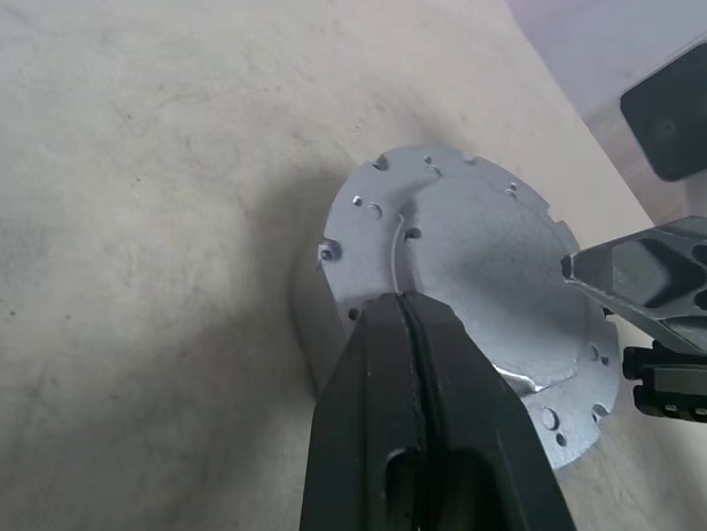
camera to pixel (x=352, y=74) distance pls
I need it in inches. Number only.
8.9
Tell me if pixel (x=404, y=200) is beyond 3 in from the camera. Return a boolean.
true
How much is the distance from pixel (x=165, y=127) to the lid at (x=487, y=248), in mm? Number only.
106
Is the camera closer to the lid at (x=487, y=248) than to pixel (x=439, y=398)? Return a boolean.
false
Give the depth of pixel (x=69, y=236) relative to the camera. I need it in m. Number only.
0.108
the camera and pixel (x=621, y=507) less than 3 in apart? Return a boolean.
false
